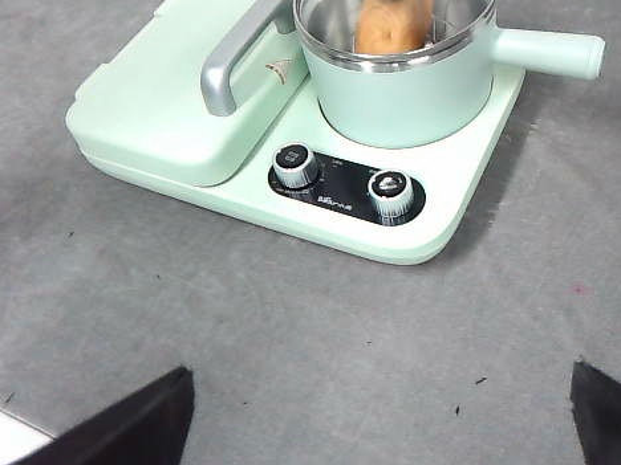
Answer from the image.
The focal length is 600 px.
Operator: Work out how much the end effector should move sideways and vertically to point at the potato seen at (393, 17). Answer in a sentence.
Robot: I'd say 0.8 cm to the right and 6.6 cm up.
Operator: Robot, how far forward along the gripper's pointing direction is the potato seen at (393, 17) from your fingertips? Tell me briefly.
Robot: About 38.1 cm, forward only.
